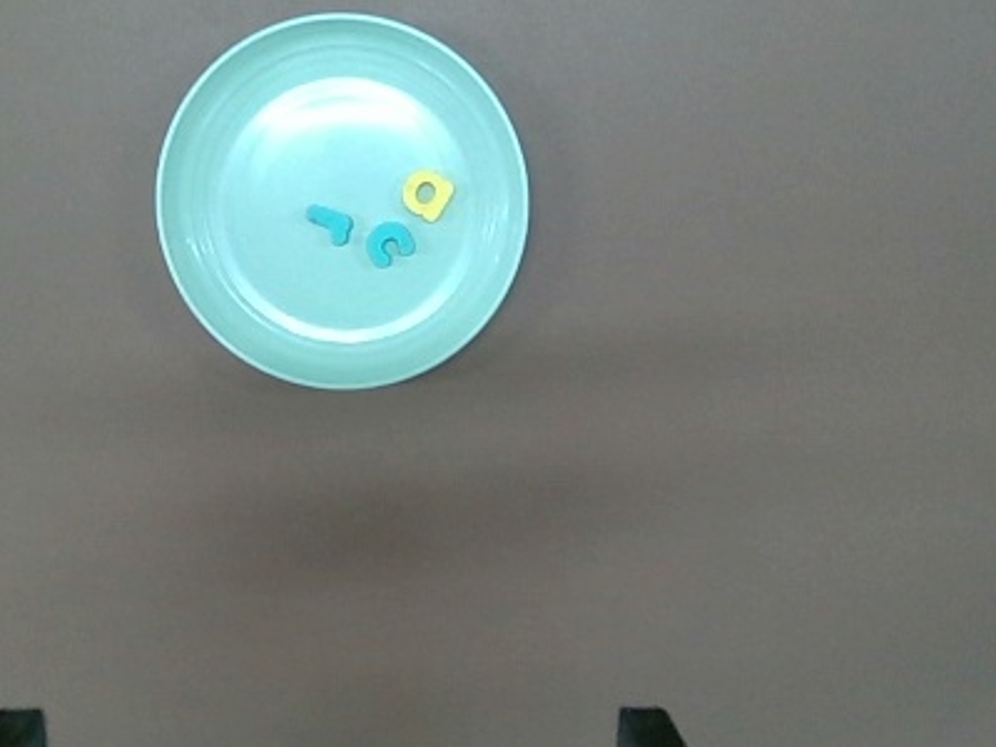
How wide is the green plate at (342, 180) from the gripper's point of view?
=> approx. 19.6 centimeters
